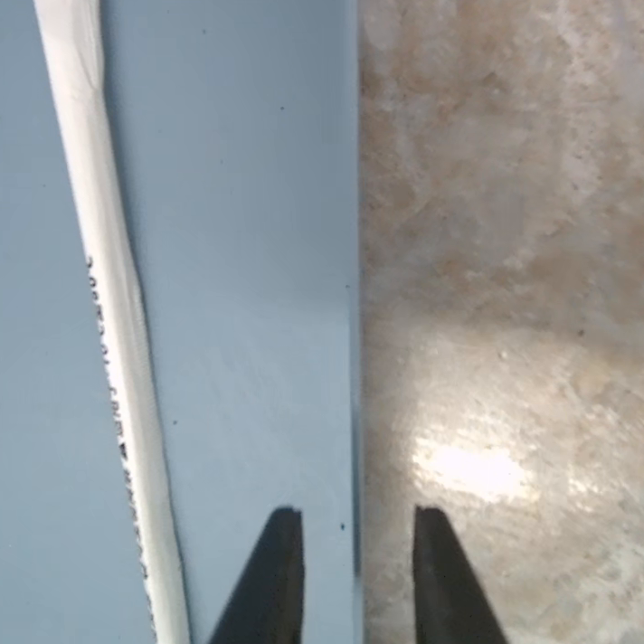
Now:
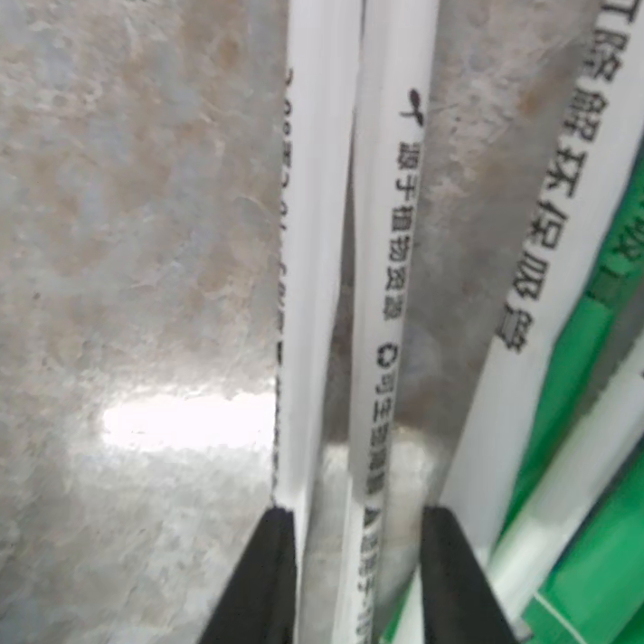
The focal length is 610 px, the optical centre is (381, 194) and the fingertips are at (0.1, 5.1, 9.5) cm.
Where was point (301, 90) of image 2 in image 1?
out of view
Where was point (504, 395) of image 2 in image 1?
out of view
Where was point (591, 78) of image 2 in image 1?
out of view
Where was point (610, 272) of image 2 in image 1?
out of view
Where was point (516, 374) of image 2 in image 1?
out of view
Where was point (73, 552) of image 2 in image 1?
[510, 556]
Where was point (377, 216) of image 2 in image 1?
out of view
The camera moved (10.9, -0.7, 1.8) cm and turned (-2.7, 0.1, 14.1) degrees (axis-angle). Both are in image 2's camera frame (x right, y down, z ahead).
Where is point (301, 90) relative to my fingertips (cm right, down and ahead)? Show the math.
Match in image 1: out of view, so can't triangulate
Depth by eye ≈ 8.9 cm
Right of the camera = (x - centre x) · depth / focal length = (301 - 381) · 8.9 / 610 = -1.2 cm
Down from the camera = (y - centre y) · depth / focal length = (90 - 194) · 8.9 / 610 = -1.5 cm
From the fingertips = (right, down, depth) - fingertips = (-1.2, -1.5, 8.9) - (0.1, 5.1, 9.5) = (-1.3, -6.6, -0.6) cm
Would closing now pinch that exact spot? no
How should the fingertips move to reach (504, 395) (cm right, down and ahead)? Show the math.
Match in image 1: out of view, so can't triangulate
Depth by eye ≈ 9.3 cm
Right of the camera ≈ 1.9 cm
Down from the camera ≈ 2.9 cm
From the fingertips = (right, down, depth) - fingertips = (1.9, 2.9, 9.3) - (0.1, 5.1, 9.5) = (1.8, -2.2, -0.2) cm
Would closing now pinch that exact spot? no
